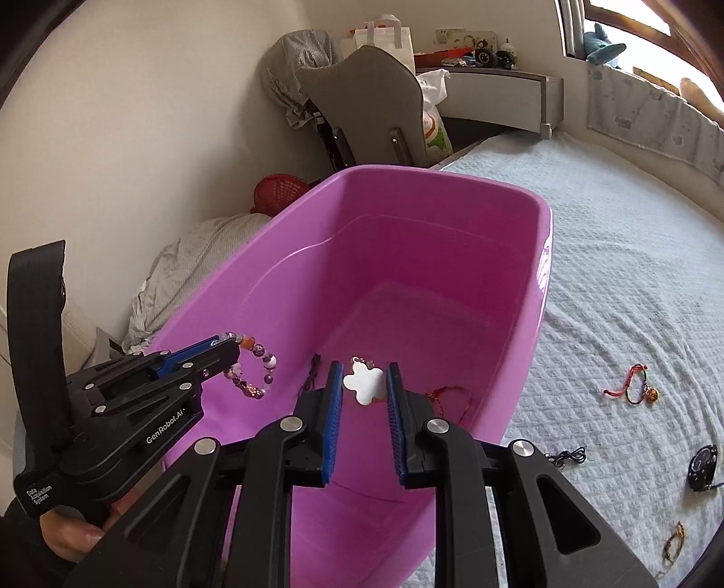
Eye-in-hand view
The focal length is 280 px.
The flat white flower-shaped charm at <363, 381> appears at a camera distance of 119 mm.
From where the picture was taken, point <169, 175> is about 814 mm away.
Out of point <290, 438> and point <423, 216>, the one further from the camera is point <423, 216>.
